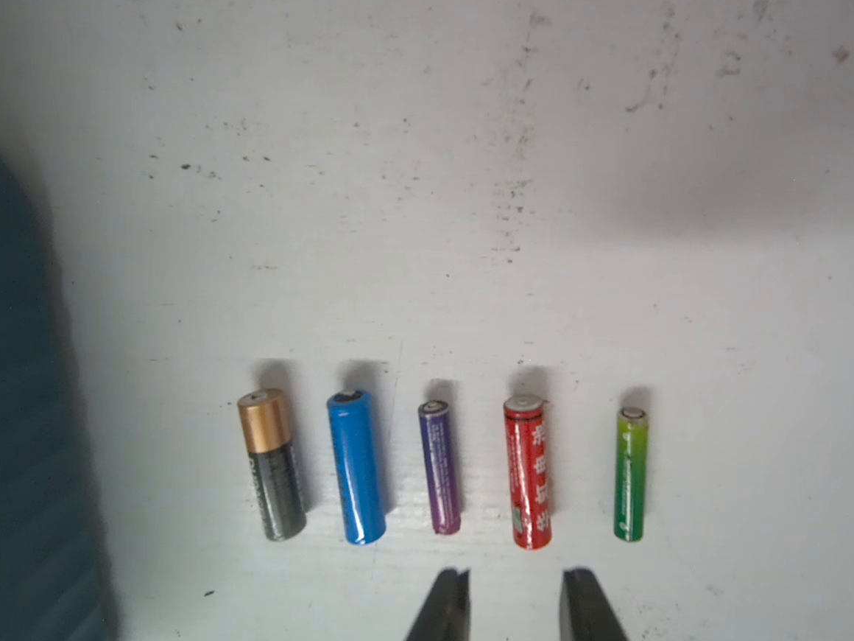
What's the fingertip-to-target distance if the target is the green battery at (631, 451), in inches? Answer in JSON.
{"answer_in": 3}
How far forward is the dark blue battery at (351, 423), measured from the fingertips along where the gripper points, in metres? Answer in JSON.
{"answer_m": 0.07}
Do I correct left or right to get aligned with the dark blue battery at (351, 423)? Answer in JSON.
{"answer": "left"}
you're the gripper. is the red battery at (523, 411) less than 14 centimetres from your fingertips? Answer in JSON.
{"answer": true}
